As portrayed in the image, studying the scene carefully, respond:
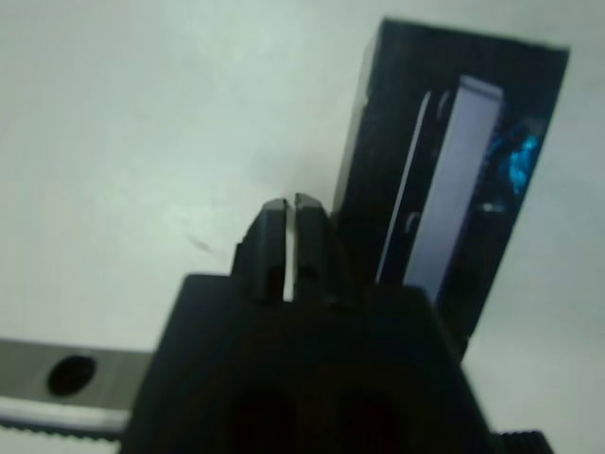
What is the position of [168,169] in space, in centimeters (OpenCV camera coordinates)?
(-5.3, -2.6, 12.5)

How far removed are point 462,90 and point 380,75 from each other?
0.023 m

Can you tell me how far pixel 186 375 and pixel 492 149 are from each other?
93mm

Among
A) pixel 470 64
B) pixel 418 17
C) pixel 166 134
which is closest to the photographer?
pixel 470 64

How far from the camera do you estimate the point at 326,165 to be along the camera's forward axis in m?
0.117

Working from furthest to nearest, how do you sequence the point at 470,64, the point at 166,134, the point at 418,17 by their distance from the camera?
the point at 166,134 → the point at 418,17 → the point at 470,64

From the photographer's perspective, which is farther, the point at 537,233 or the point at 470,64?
the point at 537,233

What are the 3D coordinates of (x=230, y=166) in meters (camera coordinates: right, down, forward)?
(-0.024, -0.027, 0.122)

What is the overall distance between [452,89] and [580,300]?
119 mm

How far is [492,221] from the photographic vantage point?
0.083 metres

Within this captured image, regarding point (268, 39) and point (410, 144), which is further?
point (268, 39)

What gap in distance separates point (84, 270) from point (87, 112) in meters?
0.078

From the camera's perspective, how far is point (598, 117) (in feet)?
0.334

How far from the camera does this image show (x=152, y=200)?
0.426 ft

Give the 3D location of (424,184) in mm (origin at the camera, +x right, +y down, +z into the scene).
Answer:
(41, -13, 82)

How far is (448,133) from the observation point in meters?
0.079

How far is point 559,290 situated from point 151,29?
0.205 metres

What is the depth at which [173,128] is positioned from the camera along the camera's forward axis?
0.395 ft

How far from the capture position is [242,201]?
0.125 meters

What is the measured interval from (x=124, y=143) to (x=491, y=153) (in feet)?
0.456

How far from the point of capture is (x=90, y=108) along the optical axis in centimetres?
12.2

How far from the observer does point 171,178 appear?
4.96 inches

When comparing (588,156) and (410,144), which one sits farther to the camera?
(588,156)
